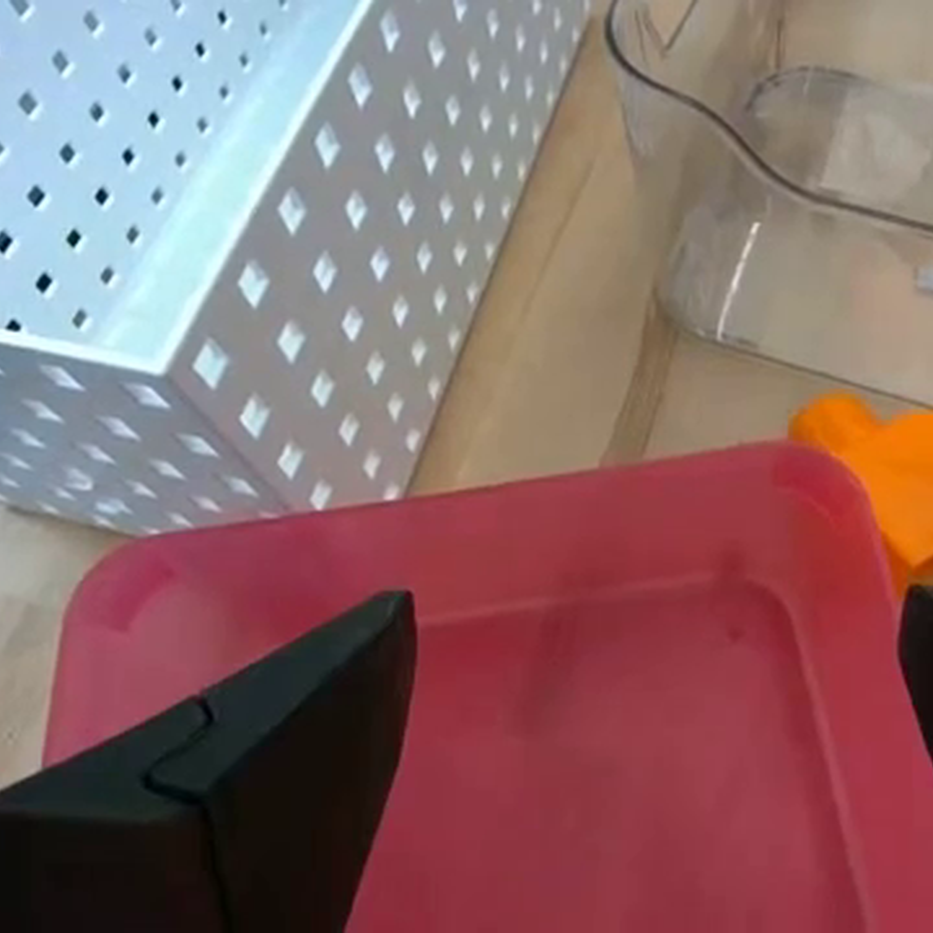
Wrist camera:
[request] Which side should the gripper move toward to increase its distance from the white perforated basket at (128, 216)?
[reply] right
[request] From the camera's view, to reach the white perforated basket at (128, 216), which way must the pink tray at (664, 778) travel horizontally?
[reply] left
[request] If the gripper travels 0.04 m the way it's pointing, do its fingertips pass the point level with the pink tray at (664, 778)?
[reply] no
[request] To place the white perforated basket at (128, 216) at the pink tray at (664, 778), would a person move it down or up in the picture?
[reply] down
